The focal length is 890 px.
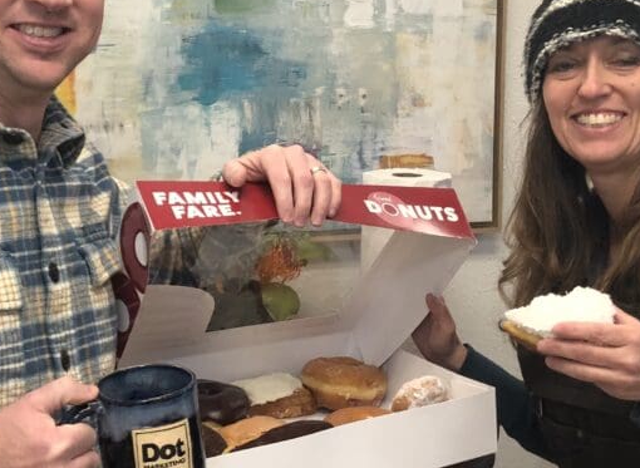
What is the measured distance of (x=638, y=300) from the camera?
128cm

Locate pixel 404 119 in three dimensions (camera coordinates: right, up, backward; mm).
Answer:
(185, 252, -1969)

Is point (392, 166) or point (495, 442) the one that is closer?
point (495, 442)

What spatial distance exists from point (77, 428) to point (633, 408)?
719 millimetres

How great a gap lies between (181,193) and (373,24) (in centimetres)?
95

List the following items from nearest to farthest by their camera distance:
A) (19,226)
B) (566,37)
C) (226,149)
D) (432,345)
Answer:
(19,226) → (566,37) → (432,345) → (226,149)

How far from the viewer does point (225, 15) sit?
5.87 ft

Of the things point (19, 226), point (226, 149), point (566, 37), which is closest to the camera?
point (19, 226)

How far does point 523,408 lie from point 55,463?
942 mm

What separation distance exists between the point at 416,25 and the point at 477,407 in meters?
0.99

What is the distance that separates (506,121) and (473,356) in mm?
708

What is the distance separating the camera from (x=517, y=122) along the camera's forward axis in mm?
2111

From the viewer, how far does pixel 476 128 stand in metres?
2.03

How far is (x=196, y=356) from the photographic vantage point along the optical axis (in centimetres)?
138

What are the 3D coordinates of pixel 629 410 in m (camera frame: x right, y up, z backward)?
(0.42, -0.24, -1.27)

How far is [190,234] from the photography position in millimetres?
1364

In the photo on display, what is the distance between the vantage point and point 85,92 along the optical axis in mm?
1703

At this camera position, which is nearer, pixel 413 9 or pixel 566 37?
pixel 566 37

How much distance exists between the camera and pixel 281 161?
48.6 inches

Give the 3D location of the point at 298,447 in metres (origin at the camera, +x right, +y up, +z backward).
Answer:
(-0.03, -0.25, -1.08)

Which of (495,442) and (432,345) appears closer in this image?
(495,442)

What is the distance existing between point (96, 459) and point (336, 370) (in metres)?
0.57

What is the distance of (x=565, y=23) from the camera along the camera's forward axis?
1296 millimetres
